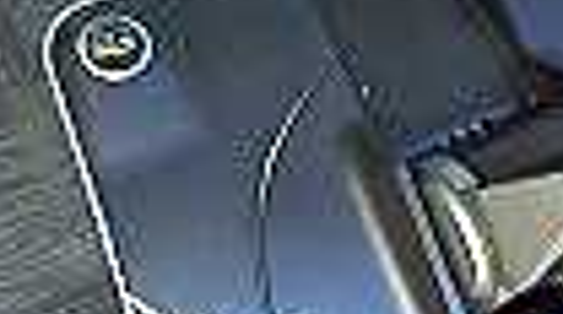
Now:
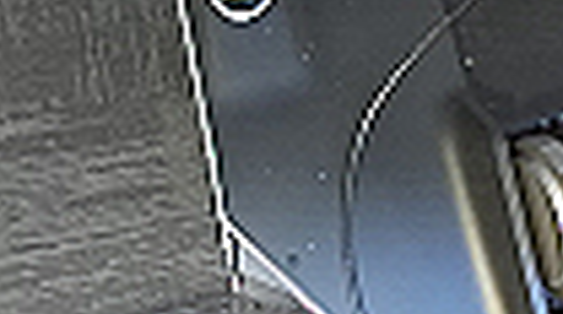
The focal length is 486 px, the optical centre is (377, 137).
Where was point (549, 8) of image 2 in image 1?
[432, 30]
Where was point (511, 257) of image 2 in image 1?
[427, 277]
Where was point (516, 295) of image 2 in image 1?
[438, 313]
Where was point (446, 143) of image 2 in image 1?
[350, 175]
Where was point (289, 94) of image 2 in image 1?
[182, 150]
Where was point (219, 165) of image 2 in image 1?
[111, 234]
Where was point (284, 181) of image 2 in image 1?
[188, 241]
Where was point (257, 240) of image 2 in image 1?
[166, 311]
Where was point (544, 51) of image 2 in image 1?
[432, 72]
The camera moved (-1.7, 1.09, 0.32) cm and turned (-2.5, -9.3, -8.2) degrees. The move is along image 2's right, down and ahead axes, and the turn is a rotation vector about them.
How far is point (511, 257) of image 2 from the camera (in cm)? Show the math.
Match in image 1: (427, 277)
Lens distortion: small
Without the rotation = (427, 277) rotated by (2.5, 9.3, 8.2) degrees = (488, 269)
Shift in x = 488 − 511 = -23 px
Pixels from centre = 488 − 377 = 111 px
Depth = (focal length × move right − pixels from centre × move ahead) ÷ shift = (486 × (-1.7) − 111 × 0.32) ÷ (-23) = (-826.2 − 35.52) ÷ (-23) = -861.72 ÷ (-23) = 37.5 cm
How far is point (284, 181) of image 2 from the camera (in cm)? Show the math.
Match in image 1: (188, 241)
Lens distortion: small
Without the rotation = (188, 241) rotated by (2.5, 9.3, 8.2) degrees = (264, 194)
Shift in x = 264 − 284 = -20 px
Pixels from centre = 264 − 377 = -113 px
Depth = (focal length × move right − pixels from centre × move ahead) ÷ shift = (486 × (-1.7) − (-113) × 0.32) ÷ (-20) = (-826.2 − (-36.16)) ÷ (-20) = -790.04 ÷ (-20) = 39.5 cm
